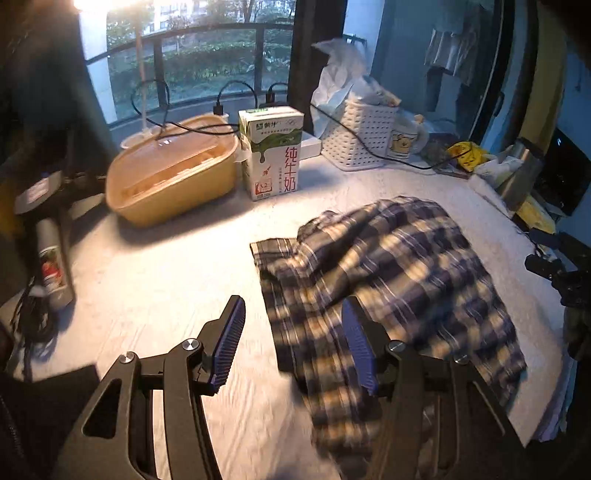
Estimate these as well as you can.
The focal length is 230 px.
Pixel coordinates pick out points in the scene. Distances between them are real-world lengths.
1. Tell me the distance between the spot at pixel (208, 141) and the spot at pixel (104, 202). Tell me briefly.
Best guess: 0.203 meters.
2. Tell me the distance between the milk carton near (271, 151) and the white table near (166, 280). Tell me briefly.
Best guess: 0.182 meters.
3. Tell me the distance between the white perforated basket near (358, 132) and the spot at pixel (321, 233). Tell me briefly.
Best guess: 0.208 meters.
4. Tell me the distance between the yellow lidded box near (170, 174) and the spot at pixel (399, 79). Tell me briefly.
Best guess: 2.191 meters.
